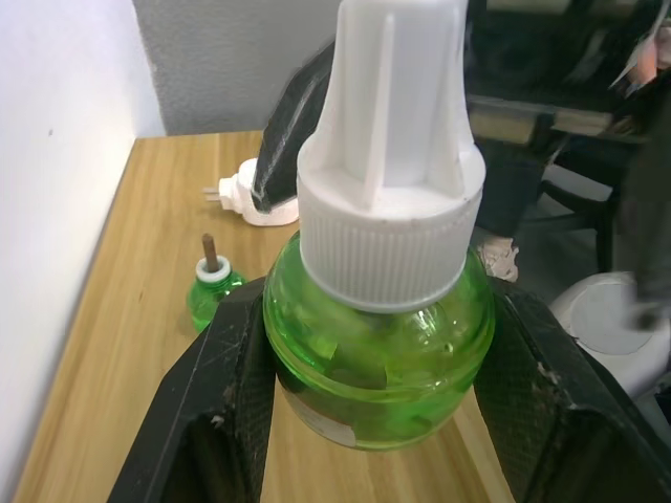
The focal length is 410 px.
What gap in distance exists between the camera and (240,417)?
60 mm

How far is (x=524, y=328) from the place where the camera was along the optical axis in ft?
0.222

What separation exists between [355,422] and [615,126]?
102mm

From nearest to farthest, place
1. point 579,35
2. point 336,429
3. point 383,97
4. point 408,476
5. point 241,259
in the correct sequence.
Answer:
point 383,97, point 336,429, point 579,35, point 408,476, point 241,259

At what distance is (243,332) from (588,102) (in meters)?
0.105

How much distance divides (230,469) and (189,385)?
14mm

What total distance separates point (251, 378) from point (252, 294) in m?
0.017

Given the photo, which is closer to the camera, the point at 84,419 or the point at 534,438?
the point at 534,438

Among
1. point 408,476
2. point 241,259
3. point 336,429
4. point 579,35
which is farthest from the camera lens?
point 241,259

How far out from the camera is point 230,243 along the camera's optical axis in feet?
1.109

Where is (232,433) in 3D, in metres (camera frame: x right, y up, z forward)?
(-0.015, -0.026, 0.058)

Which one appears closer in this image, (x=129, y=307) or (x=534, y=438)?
(x=534, y=438)

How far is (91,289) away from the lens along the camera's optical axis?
299 mm

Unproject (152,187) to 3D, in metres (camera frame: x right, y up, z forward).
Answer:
(-0.177, 0.062, 0.397)

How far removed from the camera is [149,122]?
54.0 centimetres

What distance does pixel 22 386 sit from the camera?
22.9cm

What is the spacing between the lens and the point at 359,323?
0.064m

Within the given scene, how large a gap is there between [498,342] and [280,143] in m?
0.057

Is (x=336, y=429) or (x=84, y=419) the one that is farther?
(x=84, y=419)

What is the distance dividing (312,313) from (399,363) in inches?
0.62

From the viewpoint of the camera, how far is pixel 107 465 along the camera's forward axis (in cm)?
21.1

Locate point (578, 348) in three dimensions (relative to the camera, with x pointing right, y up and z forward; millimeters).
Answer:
(38, -15, 64)

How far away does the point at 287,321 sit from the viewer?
0.227ft
